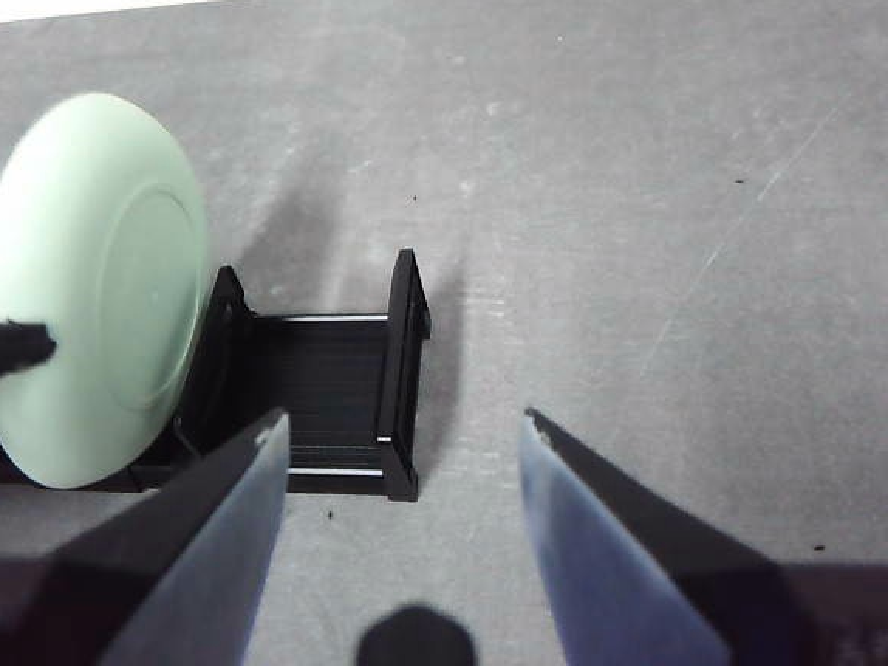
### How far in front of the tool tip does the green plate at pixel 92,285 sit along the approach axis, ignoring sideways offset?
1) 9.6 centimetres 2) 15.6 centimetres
2) 15.6 centimetres

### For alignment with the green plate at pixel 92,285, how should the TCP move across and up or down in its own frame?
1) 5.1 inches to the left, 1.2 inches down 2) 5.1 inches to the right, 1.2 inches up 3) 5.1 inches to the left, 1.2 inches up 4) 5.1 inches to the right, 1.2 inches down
1) 5.1 inches to the left, 1.2 inches down

